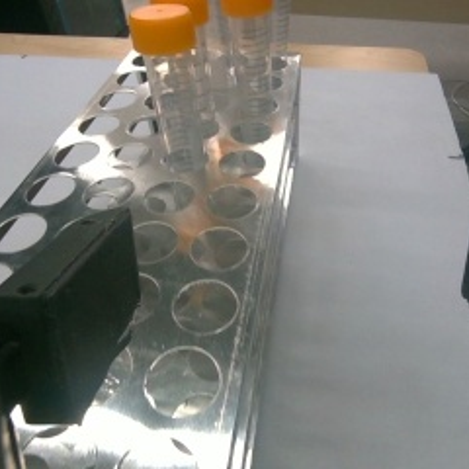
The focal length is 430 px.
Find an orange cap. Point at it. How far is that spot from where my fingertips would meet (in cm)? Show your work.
Where the fingertips would meet: pixel (304, 259), depth ≈ 11.2 cm
Orange cap: pixel (163, 36), depth ≈ 13.7 cm
Ahead = object depth - fingertip depth = 13.7 - 11.2 = 2.5 cm
Right of the fingertips ≈ -4.4 cm
Down from the fingertips ≈ -7.1 cm
Distance = sqrt(ahead^2 + right^2 + down^2) = sqrt(2.5^2 + (-4.4)^2 + (-7.1)^2) = 8.7 cm
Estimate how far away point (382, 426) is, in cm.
17.4
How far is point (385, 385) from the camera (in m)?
0.186
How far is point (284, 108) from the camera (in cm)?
20.4
